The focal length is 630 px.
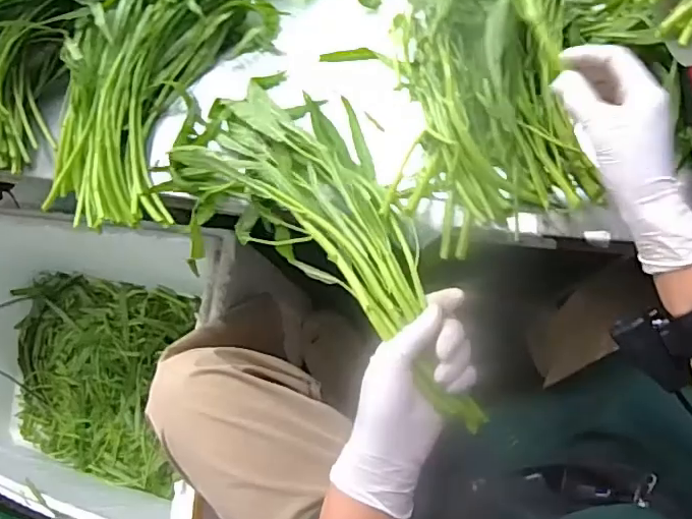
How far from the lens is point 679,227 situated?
1.231ft

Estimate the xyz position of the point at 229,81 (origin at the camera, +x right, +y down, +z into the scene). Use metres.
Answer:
(-0.134, -0.192, 0.669)

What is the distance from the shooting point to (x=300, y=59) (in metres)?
0.634

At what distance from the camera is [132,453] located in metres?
1.050

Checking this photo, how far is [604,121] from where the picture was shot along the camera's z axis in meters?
0.392

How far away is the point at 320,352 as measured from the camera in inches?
43.29

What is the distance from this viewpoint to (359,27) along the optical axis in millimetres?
617

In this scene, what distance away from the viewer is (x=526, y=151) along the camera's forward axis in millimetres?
510

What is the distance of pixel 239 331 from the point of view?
2.522 feet

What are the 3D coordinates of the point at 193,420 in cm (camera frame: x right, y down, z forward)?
(-15.1, 15.7, 58.4)

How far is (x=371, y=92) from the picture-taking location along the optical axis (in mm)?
587
